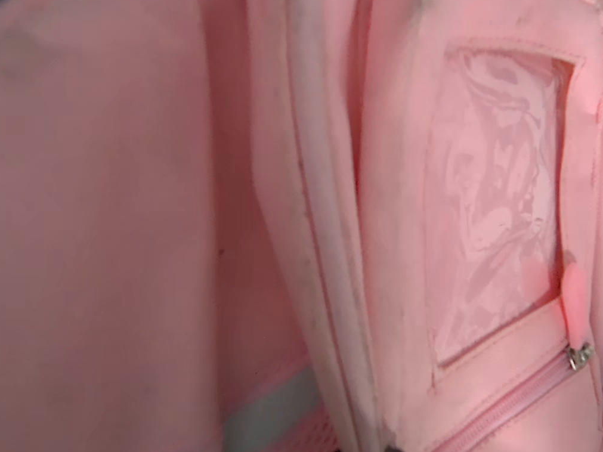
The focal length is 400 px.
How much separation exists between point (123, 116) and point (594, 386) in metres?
0.199

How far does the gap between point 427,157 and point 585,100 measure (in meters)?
0.098

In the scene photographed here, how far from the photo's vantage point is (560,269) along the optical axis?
0.487ft

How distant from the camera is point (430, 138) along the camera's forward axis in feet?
0.326

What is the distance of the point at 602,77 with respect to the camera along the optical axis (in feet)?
0.486

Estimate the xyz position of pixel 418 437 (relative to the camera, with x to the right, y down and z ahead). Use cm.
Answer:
(3.4, 5.6, 10.7)

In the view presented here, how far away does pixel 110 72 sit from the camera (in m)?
0.085

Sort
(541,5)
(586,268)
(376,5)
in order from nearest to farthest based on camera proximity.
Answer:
(376,5) < (541,5) < (586,268)

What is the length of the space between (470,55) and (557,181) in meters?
0.071

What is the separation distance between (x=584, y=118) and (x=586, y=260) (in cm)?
5.6

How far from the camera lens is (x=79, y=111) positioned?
84 millimetres

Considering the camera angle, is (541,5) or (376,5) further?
(541,5)

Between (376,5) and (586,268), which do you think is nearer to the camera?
(376,5)

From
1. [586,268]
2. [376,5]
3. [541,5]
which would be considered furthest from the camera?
[586,268]

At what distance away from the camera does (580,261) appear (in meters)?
0.153

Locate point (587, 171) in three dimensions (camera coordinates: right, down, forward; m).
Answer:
(0.119, -0.021, 0.151)

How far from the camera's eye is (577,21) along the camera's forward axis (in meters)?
0.134

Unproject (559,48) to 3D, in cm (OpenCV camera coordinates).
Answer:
(9.1, -5.8, 13.1)

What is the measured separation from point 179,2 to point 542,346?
148 mm

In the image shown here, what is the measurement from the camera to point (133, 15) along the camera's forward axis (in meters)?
0.087

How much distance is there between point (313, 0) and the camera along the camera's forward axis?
3.06 inches

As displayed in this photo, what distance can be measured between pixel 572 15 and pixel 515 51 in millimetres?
37
